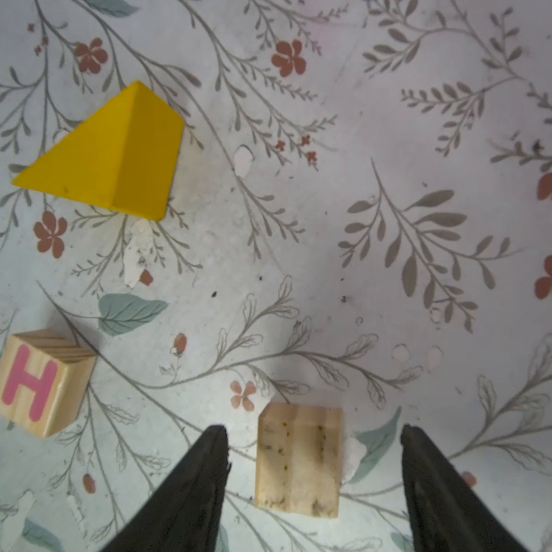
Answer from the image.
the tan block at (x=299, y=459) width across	0.031 m
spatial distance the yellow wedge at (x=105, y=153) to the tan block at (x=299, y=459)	0.117 m
